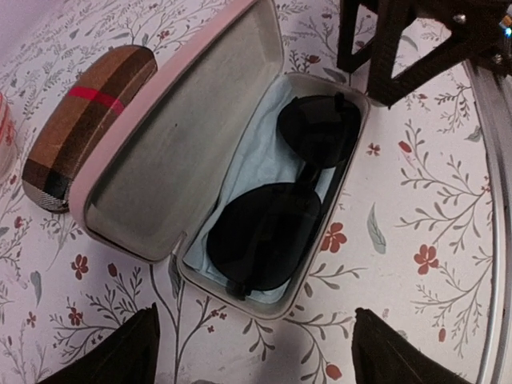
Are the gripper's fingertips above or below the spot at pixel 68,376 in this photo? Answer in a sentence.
In the photo, the gripper's fingertips are above the spot at pixel 68,376.
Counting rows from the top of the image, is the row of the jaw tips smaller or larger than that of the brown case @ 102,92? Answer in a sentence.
The row number is larger for the jaw tips.
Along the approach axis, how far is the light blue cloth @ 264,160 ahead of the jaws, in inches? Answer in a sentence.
The forward distance from the fingertips along the gripper's axis to the light blue cloth @ 264,160 is 3.8 in.
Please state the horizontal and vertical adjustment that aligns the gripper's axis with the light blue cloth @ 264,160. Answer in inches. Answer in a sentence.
The gripper should go 0.2 in to the right and 1.2 in up.
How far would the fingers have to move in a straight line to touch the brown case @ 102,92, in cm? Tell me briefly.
The brown case @ 102,92 lies roughly 18.8 cm from the fingertips.
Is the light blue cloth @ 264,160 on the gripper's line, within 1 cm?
Nope.
